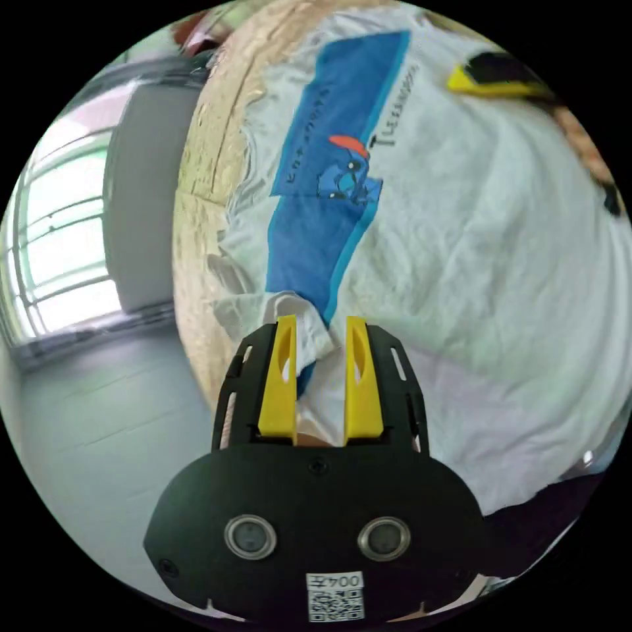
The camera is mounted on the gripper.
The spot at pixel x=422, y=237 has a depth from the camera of 177 millimetres.
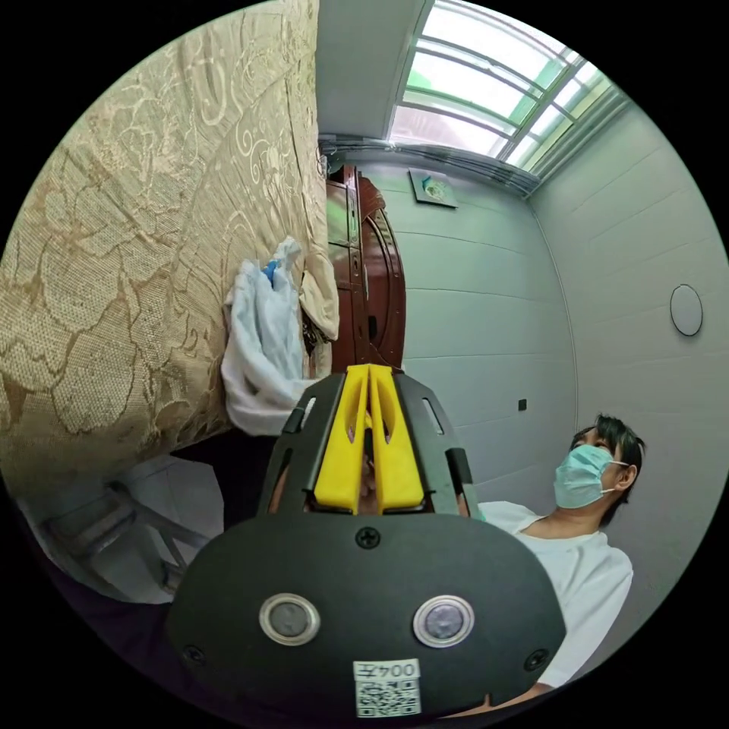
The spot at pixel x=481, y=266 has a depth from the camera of 2236 millimetres.
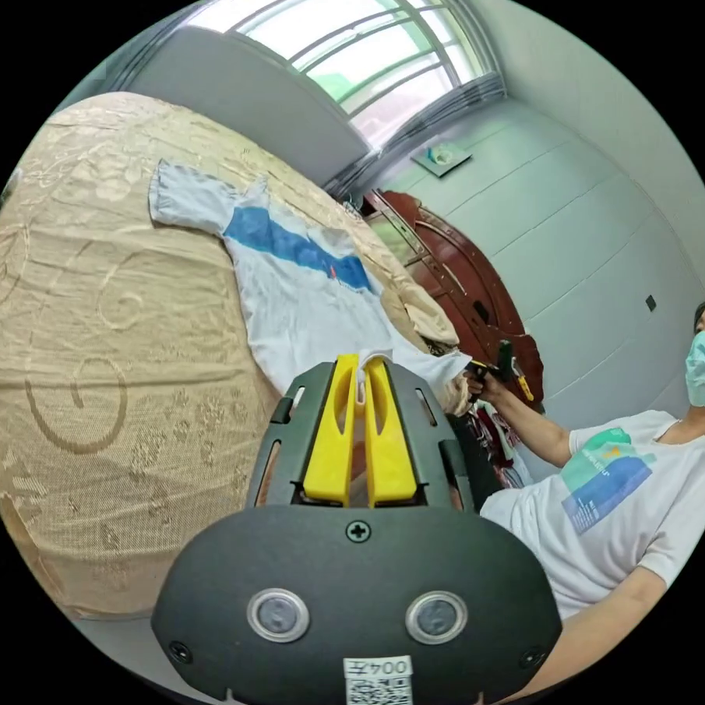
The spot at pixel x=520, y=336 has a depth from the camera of 1580 millimetres.
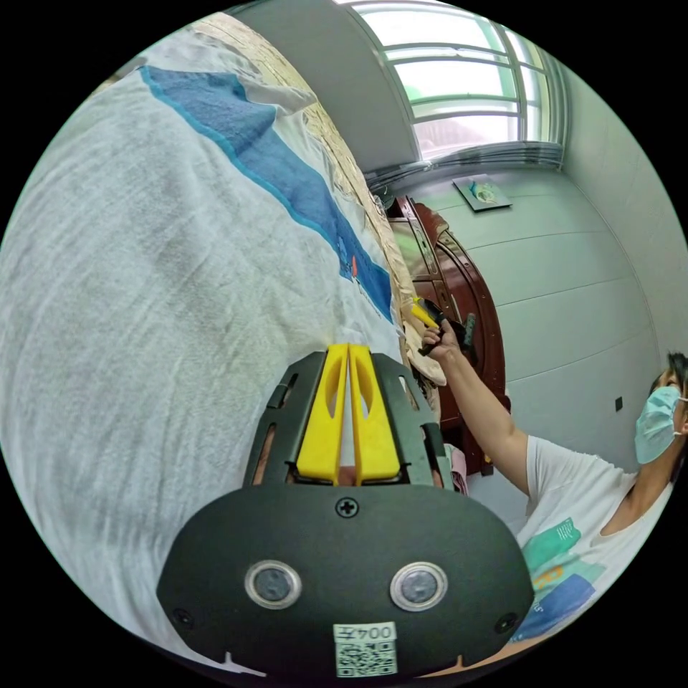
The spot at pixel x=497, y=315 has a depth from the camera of 1547 millimetres.
